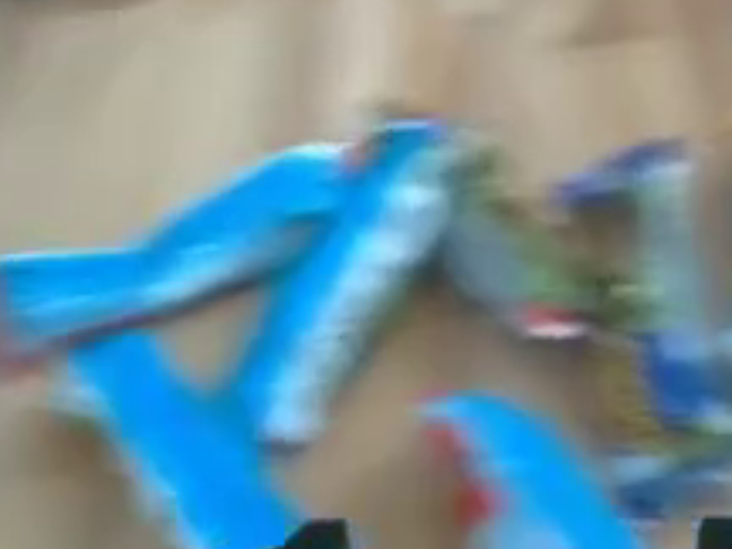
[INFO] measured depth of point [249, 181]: 36.0cm
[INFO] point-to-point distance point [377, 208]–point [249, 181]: 4.9cm
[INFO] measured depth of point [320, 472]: 30.5cm
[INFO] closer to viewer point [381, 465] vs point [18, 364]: point [381, 465]
